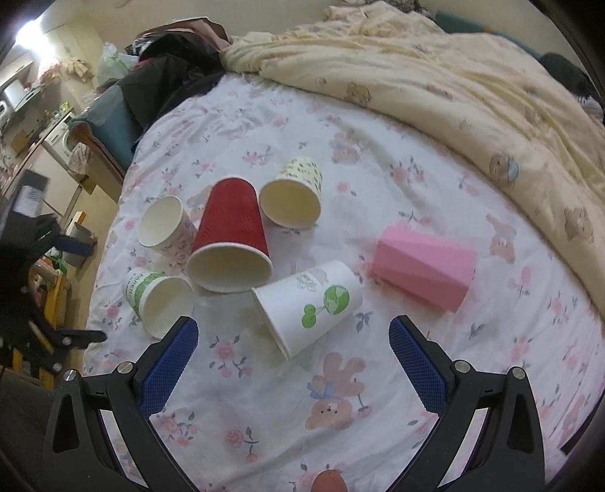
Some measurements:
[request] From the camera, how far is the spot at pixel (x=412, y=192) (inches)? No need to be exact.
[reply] Approx. 10 in
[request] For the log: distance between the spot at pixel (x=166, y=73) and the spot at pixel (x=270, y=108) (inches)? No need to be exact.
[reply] Approx. 22 in
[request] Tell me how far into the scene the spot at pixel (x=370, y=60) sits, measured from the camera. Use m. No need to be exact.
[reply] Approx. 0.34 m
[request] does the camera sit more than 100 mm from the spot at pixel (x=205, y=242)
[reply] Yes
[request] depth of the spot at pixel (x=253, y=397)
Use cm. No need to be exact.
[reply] Approx. 20 cm
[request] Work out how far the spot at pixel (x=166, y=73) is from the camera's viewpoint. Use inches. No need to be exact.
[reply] Approx. 22 in
